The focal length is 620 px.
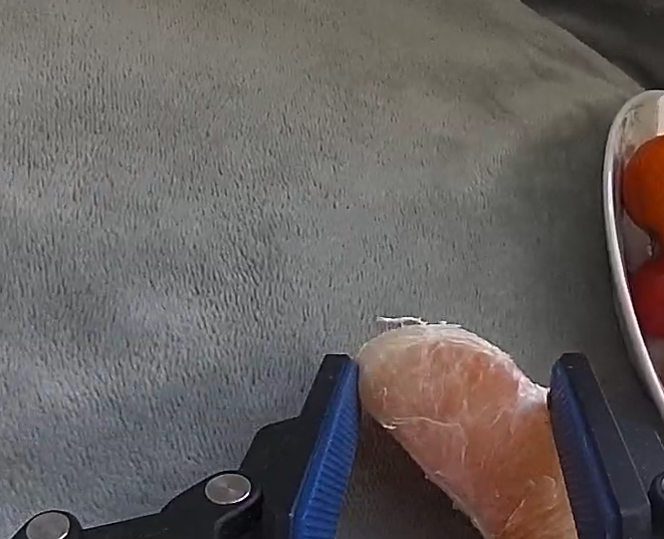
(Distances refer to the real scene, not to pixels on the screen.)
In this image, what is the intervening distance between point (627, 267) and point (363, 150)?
9.6 centimetres

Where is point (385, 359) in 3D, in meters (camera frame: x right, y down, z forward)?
(0.011, 0.019, 0.127)

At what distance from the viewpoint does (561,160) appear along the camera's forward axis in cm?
20.6

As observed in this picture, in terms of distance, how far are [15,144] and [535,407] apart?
0.124 metres

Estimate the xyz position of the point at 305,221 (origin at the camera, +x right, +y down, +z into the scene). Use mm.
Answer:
(-6, -12, 151)

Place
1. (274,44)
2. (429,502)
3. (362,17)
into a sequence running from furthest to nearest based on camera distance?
(362,17)
(274,44)
(429,502)

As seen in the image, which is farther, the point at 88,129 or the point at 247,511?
the point at 88,129

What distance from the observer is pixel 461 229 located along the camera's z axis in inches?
6.84

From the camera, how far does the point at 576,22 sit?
27.3 centimetres

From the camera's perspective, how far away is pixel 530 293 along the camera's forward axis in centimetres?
17.8

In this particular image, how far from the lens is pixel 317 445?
95 millimetres

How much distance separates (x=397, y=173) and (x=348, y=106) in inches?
0.92

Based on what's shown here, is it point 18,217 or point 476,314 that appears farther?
point 476,314

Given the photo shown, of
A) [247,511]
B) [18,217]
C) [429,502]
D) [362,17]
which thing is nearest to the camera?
[247,511]

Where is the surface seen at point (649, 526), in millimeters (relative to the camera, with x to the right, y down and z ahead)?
(40, 35, 69)

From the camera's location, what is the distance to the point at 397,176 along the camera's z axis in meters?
0.170

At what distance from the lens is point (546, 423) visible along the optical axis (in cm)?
11.7

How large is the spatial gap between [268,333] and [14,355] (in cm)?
5.6

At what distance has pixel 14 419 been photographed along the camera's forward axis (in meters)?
0.105

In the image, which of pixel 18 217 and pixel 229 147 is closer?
pixel 18 217

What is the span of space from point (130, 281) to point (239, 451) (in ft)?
0.135

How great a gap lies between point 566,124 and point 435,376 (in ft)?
0.446

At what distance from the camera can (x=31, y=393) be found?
0.108m
